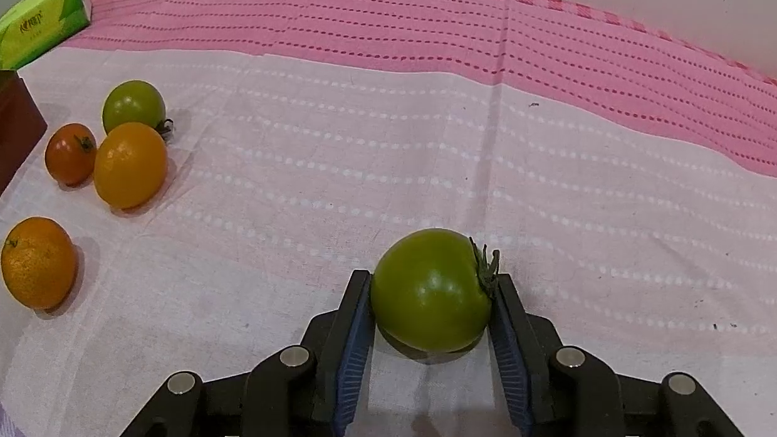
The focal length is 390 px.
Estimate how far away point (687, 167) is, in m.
0.180
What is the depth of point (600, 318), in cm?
12.5
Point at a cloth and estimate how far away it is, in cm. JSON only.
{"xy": [690, 215], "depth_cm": 15.9}
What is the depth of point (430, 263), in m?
0.097
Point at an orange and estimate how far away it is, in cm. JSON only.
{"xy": [130, 167], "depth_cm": 12.5}
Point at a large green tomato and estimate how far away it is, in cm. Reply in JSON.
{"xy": [430, 297], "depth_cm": 9.2}
